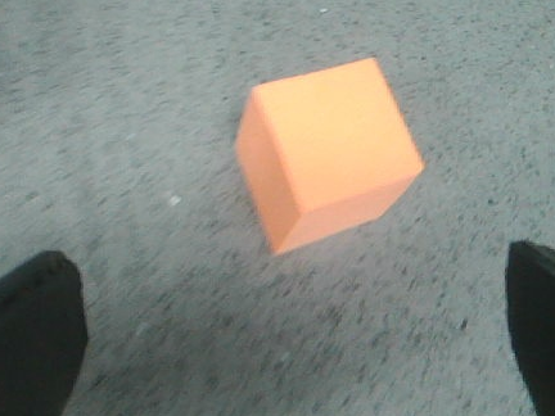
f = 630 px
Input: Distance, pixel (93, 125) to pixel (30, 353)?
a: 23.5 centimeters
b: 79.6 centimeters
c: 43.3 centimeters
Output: a: 23.5 centimeters
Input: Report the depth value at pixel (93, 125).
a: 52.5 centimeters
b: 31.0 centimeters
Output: b: 31.0 centimeters
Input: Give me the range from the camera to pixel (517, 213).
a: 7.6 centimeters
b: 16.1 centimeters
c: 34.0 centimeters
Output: c: 34.0 centimeters
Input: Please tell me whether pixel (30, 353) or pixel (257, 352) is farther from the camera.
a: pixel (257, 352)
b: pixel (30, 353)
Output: a: pixel (257, 352)
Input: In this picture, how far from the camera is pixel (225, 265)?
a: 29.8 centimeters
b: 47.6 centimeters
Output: a: 29.8 centimeters
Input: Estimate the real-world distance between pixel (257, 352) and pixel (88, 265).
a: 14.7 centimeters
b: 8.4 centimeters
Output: b: 8.4 centimeters
